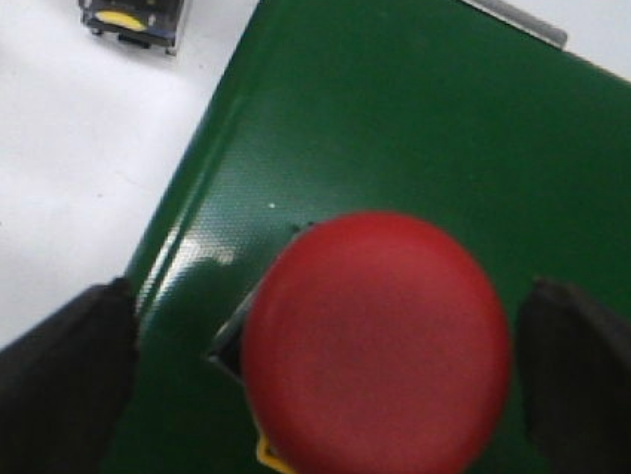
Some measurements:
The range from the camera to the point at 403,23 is 185 mm.
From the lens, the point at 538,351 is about 113 mm away.
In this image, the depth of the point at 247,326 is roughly 104 mm.
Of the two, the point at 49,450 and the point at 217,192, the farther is the point at 217,192.
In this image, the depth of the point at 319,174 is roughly 178 mm.
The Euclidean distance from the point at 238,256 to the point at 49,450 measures 84 mm.
